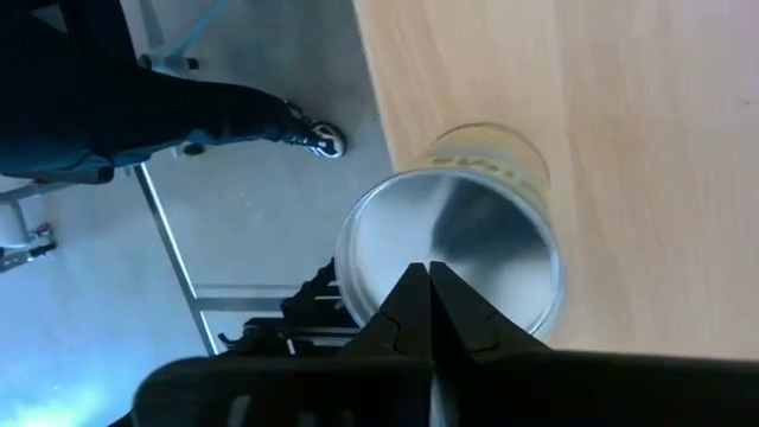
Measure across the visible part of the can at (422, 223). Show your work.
Actual size ≈ 6.0 cm
Edges: (348, 218), (552, 234)
Size in the image = sqrt((552 - 348)^2 + (234 - 218)^2) = 205 px
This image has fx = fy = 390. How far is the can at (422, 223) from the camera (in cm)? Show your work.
Distance from the camera = focal length * actual size / size in the image = 390 * 6.0 / 205 = 11.4 cm
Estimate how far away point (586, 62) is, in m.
0.163
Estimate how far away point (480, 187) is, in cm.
11.2
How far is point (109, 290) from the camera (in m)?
2.064
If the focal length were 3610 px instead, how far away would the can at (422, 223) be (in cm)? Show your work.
Distance from the camera = focal length * actual size / size in the image = 3610 * 6.0 / 205 = 105.7 cm
